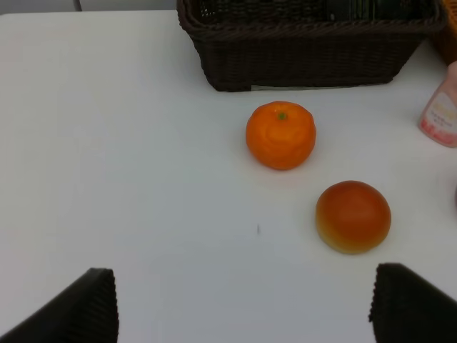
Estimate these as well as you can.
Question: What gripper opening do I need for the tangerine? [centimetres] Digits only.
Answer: 6.8

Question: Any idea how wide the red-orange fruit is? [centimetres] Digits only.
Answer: 6.1

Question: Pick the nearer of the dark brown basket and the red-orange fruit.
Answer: red-orange fruit

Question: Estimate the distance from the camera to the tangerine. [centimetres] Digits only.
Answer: 41.2

